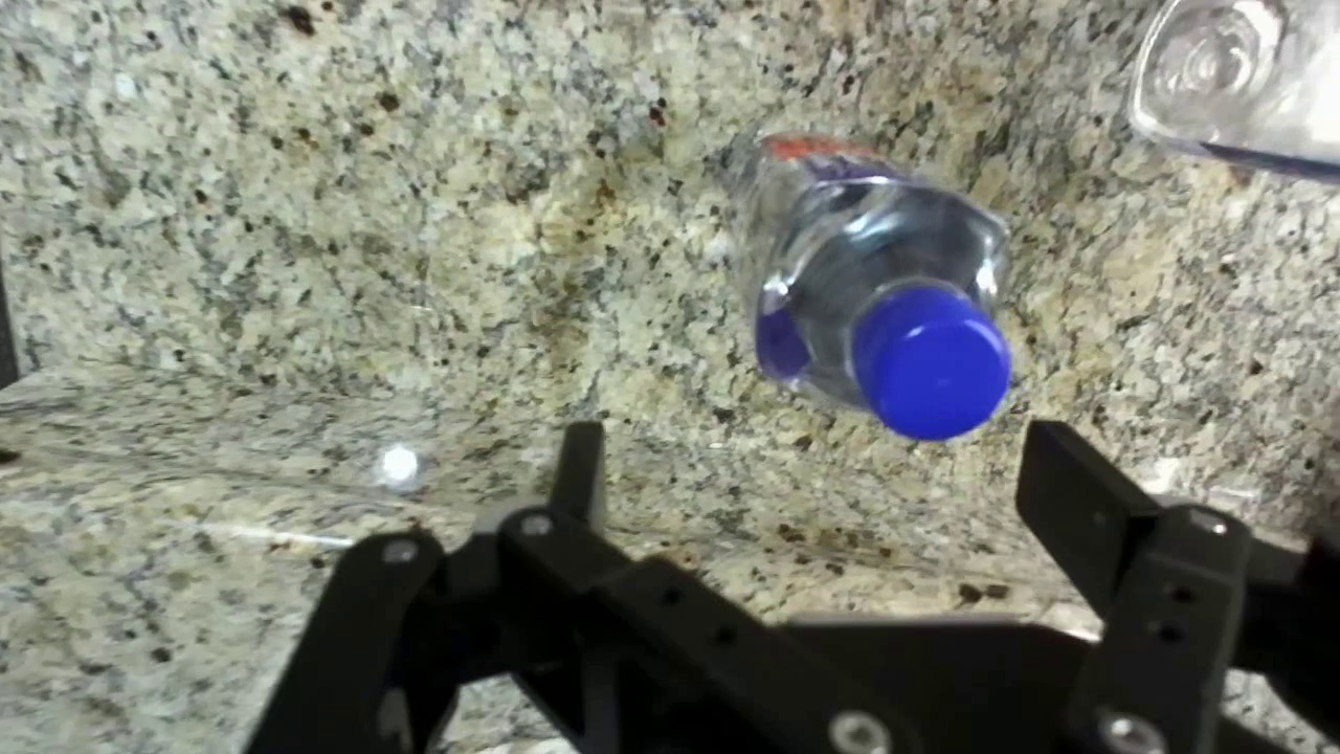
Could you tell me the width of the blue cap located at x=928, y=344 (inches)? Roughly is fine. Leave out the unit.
1
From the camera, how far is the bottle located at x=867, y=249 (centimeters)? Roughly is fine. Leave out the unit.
18
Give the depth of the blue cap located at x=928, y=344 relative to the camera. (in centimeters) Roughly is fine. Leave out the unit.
16
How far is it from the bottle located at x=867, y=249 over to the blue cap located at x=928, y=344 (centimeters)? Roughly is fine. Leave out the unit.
4
